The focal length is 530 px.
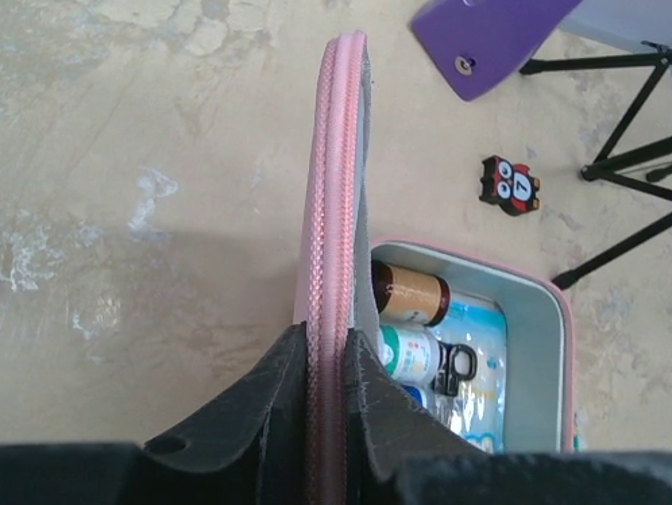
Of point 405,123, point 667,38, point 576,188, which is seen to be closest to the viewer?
point 405,123

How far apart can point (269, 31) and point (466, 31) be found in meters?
0.193

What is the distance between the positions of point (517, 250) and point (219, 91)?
1.126 ft

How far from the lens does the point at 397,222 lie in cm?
49.5

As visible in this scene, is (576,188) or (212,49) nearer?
(212,49)

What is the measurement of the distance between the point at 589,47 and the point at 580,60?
0.170 metres

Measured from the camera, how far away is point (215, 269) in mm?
409

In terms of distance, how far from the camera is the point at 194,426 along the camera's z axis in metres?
0.081

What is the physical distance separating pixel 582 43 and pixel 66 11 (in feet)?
2.010

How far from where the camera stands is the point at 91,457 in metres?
0.033

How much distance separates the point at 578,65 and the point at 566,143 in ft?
0.335

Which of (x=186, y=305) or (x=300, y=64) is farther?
(x=300, y=64)

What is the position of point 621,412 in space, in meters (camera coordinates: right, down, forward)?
(0.330, 0.185, 0.593)

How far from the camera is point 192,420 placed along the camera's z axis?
0.084 m

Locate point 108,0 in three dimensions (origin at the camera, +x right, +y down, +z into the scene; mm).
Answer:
(-176, -195, 409)

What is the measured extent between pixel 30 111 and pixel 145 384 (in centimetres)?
20.6

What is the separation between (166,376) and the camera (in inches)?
14.97

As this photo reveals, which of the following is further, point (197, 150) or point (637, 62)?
point (637, 62)

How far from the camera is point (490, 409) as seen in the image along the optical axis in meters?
0.480

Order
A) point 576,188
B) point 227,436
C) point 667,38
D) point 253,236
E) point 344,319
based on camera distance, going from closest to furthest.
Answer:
point 227,436
point 344,319
point 253,236
point 576,188
point 667,38

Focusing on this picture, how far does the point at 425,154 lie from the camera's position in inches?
20.71

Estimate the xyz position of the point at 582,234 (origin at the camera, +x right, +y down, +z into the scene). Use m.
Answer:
(0.294, -0.022, 0.615)

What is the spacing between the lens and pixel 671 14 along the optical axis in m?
0.713
